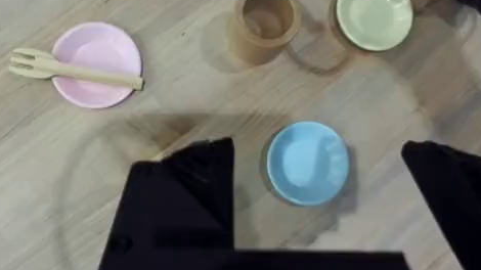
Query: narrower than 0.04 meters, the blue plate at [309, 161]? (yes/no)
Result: no
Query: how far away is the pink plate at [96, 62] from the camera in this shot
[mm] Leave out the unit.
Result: 342
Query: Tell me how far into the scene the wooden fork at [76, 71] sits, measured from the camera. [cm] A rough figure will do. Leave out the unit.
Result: 33
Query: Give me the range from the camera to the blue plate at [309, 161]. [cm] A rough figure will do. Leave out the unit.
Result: 36
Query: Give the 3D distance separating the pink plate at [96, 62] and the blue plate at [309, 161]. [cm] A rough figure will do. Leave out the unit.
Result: 22
